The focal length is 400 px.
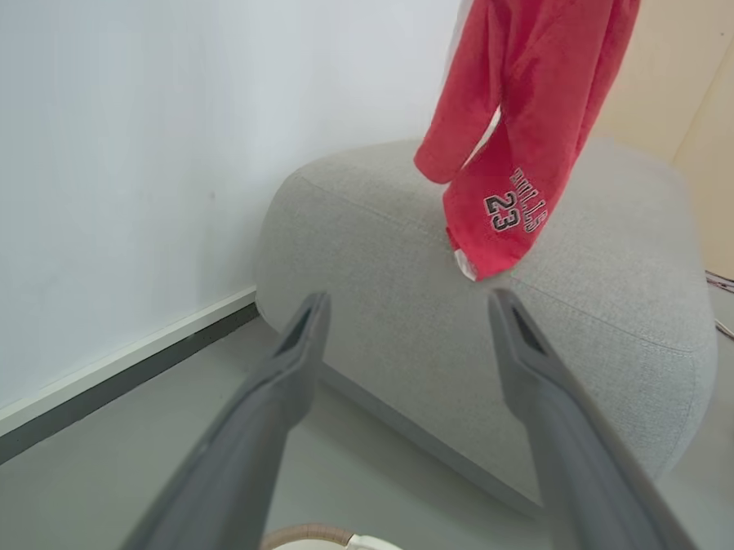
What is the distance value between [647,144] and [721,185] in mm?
242

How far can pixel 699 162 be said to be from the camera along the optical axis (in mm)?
1067

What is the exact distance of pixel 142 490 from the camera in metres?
0.457

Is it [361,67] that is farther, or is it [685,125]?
[685,125]

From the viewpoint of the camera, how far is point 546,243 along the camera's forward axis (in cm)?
40.4

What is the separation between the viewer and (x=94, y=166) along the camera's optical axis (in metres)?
0.411

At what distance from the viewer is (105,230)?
448 mm

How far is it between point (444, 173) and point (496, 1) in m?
0.136

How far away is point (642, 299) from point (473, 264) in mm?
164

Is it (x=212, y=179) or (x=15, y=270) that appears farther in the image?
(x=212, y=179)

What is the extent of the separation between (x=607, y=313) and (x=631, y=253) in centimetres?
10.4

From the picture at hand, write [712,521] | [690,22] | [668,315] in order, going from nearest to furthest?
[668,315], [712,521], [690,22]

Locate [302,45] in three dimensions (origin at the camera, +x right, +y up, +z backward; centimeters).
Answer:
(-9.2, 32.5, -55.9)

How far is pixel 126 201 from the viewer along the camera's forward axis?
454 mm

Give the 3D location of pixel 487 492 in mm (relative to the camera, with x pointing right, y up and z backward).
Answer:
(155, -281, -507)

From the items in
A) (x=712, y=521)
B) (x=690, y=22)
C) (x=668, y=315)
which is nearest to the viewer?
(x=668, y=315)

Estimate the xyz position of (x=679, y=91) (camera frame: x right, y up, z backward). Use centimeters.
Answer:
(88.6, 52.2, -102.1)

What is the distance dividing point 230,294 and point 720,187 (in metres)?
1.358

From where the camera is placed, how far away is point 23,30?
1.046 feet

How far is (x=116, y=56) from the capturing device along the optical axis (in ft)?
1.255

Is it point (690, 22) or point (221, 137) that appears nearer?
point (221, 137)

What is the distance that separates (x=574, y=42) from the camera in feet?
0.875

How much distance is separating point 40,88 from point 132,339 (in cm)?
30.8
